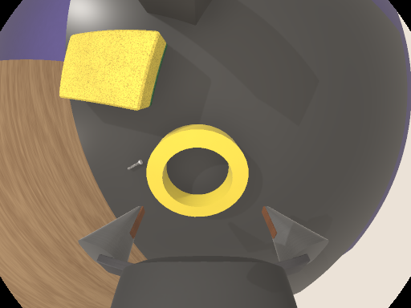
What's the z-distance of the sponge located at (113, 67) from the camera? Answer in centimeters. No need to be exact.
approximately 10 cm

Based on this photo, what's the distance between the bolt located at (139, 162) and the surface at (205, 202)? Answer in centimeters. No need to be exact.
approximately 9 cm

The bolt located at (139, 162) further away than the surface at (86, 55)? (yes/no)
yes

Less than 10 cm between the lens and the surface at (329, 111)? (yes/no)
no

